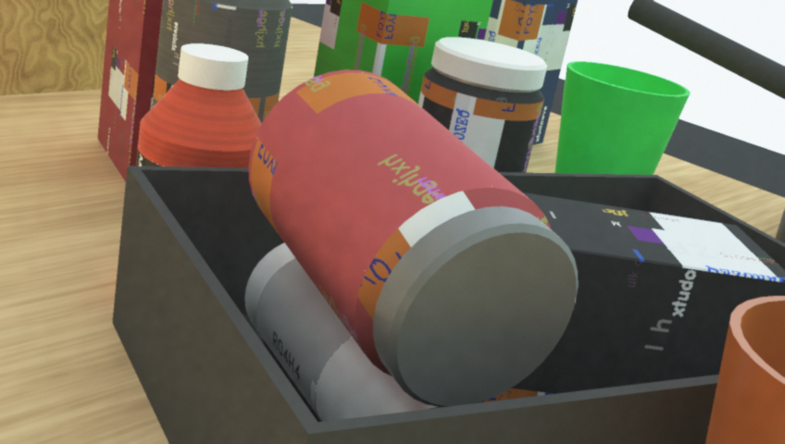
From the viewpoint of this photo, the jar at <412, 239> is 0.303 m away.
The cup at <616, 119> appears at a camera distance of 0.676 m.
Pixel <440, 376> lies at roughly 0.314 m from the camera.
